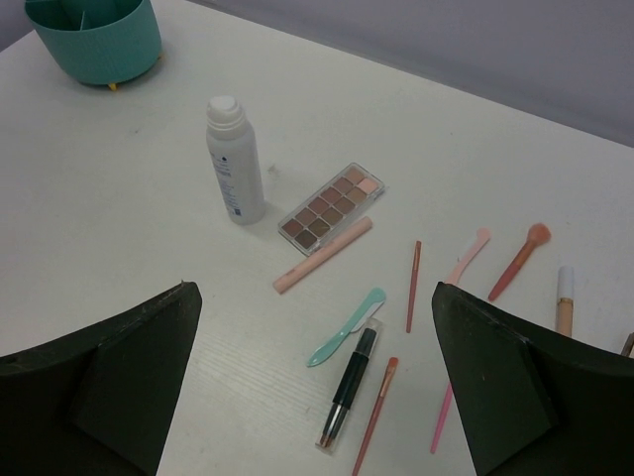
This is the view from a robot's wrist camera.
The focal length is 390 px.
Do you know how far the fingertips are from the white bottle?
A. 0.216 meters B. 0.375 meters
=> A.
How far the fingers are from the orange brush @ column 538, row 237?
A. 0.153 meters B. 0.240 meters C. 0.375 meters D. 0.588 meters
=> C.
